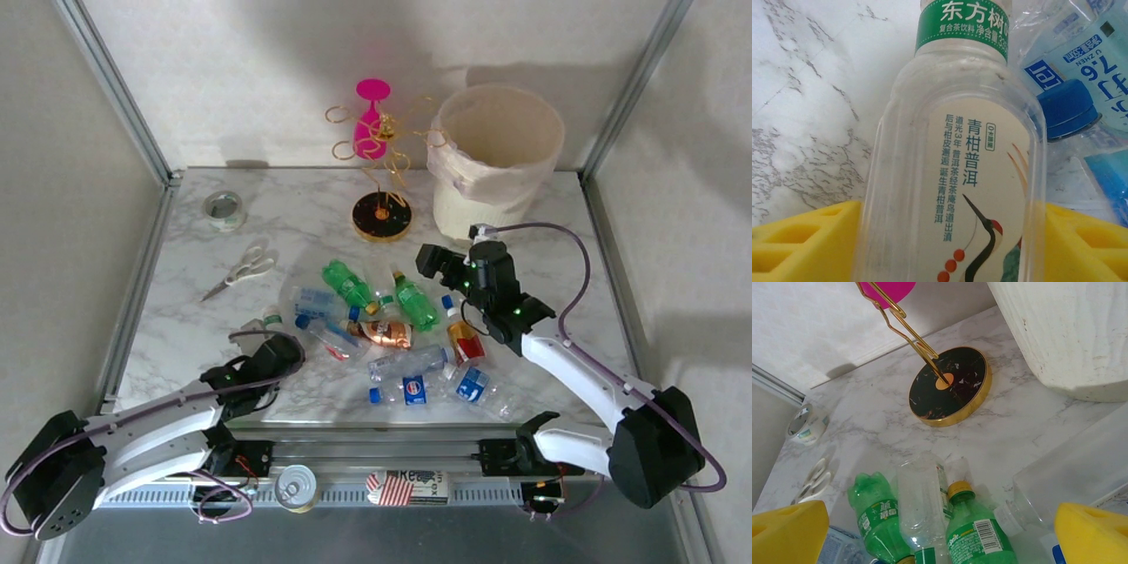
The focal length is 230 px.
| the point at (1108, 32) z distance from camera | 10 cm |
| greater camera distance (the point at (826, 119), the point at (787, 271)) | the point at (826, 119) |
| distance camera to the point at (1084, 156) | 16 cm |
| lens-to-point at (807, 23) distance | 11 cm |
